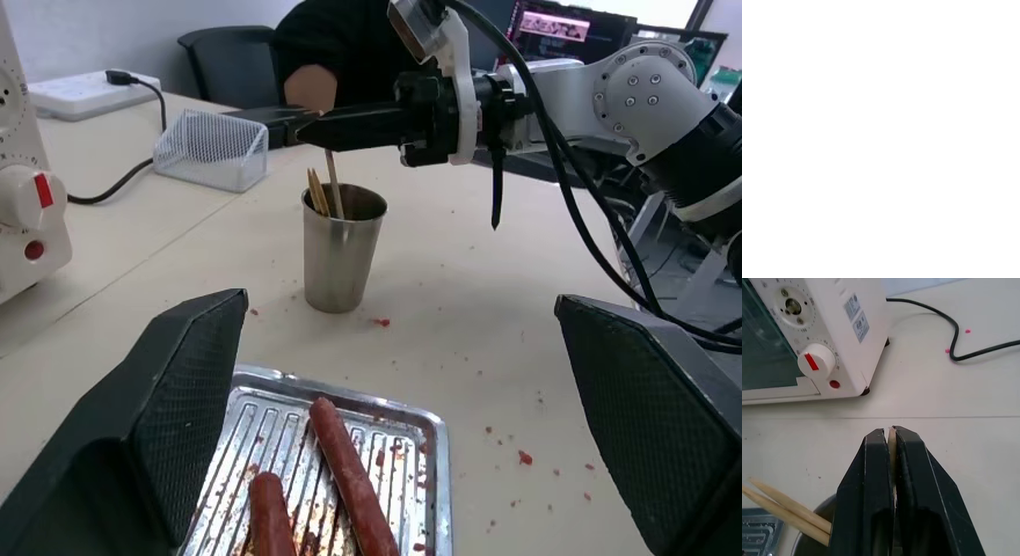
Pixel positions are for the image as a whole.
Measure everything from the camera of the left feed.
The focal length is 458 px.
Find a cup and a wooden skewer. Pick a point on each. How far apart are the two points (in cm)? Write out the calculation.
Cup: pixel (339, 249), depth ≈ 30.9 cm
Wooden skewer: pixel (334, 190), depth ≈ 30.8 cm
Difference in the image plane ≈ 4.0 cm
Depth difference = 30.9 - 30.8 = 0.1 cm
Straight-line distance = √(difference in the image plane² + depth difference²) = √(4.0² + 0.1²) = 4.0 cm
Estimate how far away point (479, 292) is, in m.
0.393
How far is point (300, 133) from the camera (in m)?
0.297
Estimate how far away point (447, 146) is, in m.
0.298
